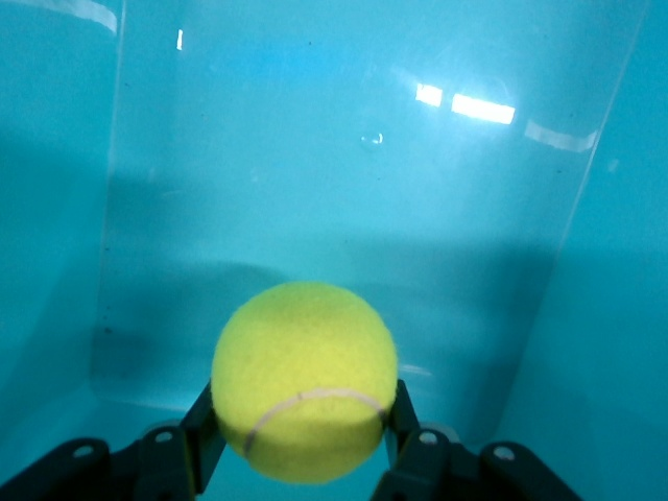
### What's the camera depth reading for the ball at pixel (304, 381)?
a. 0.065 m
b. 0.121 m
b

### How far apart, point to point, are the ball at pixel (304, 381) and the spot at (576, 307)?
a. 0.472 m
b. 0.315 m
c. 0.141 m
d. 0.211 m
c

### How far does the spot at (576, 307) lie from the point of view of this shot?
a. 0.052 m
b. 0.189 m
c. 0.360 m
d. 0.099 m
b

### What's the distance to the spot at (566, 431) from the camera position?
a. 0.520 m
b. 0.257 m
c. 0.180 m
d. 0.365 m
c

